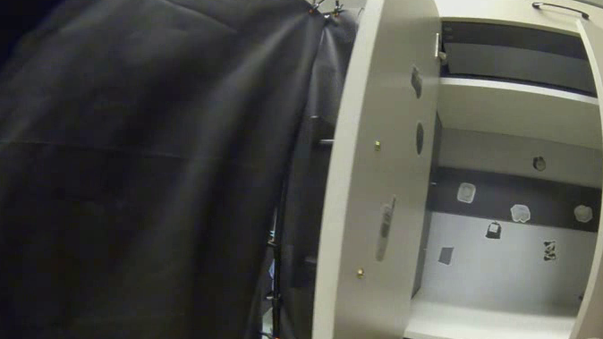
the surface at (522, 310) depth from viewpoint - 36.6 cm
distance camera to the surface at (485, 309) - 39.6 cm
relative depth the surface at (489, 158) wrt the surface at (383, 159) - 33.3 cm
